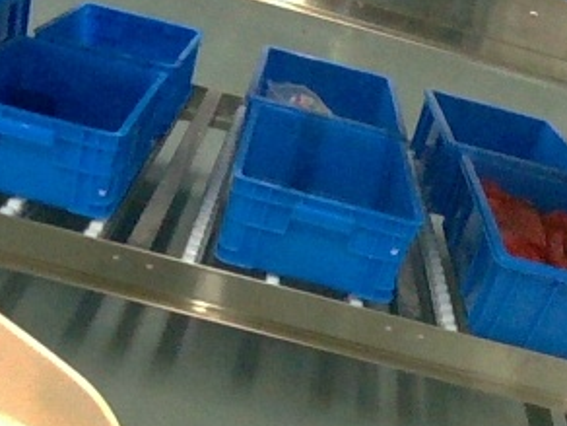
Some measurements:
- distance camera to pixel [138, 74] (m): 1.63
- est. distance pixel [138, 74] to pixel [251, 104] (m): 0.25
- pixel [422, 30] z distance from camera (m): 1.01
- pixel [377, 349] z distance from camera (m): 1.29
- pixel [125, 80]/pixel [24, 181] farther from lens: pixel [125, 80]
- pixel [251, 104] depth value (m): 1.56
